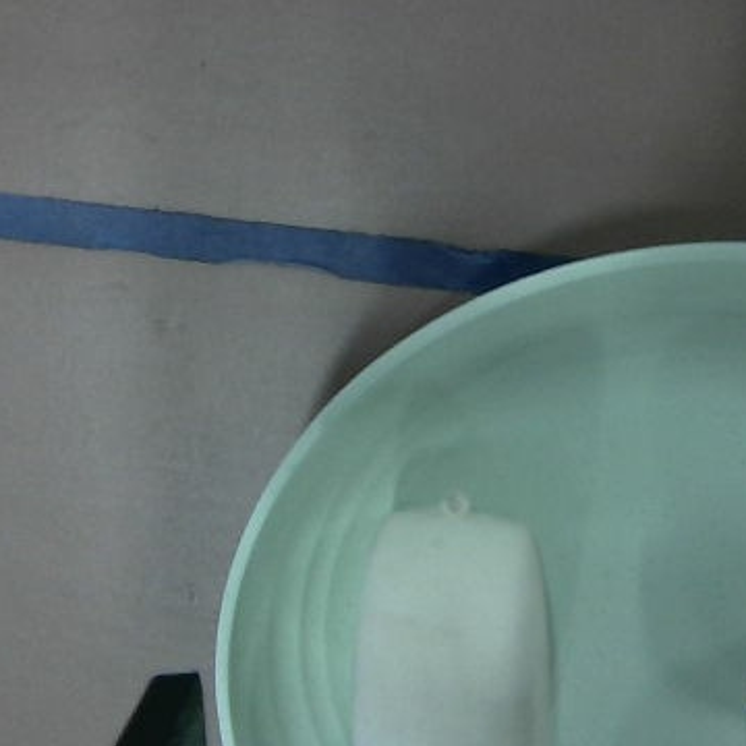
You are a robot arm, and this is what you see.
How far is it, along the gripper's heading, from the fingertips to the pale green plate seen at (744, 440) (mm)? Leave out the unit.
42

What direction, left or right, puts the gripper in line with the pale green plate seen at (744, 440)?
right

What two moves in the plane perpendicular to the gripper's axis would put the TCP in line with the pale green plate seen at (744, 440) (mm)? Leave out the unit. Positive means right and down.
[55, -35]

